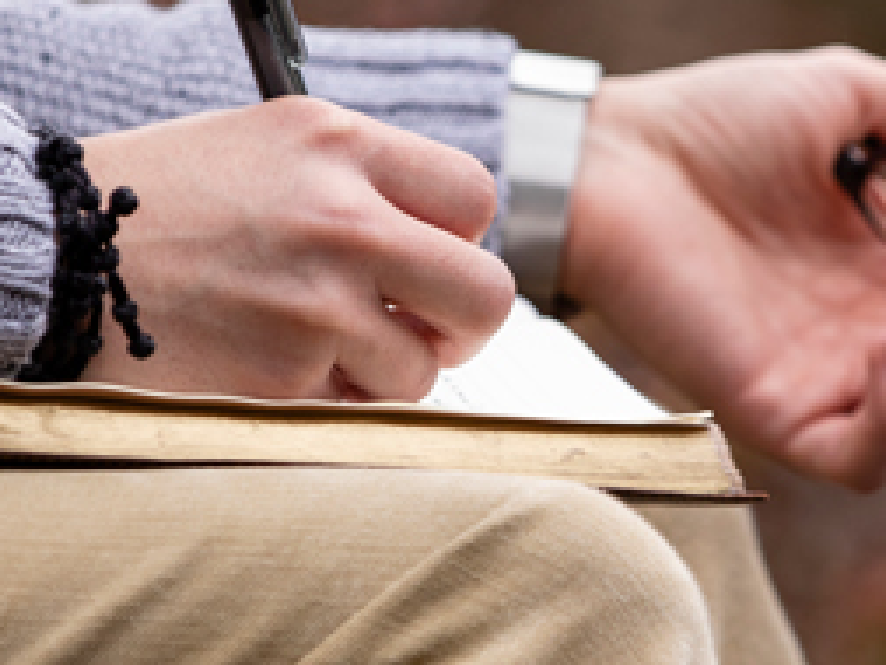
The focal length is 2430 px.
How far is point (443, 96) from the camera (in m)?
0.757
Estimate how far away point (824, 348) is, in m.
0.825
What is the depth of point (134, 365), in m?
0.575
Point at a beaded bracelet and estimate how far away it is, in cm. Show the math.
Pixel: (82, 267)
Edge pixels: (78, 141), (78, 376)
Size in pixels = 376 - 141 = 235 px
Physical size ≈ 5.4 cm
Depth = focal length × physical size / size in pixels = 2430 × 5.4 / 235 = 55.8 cm
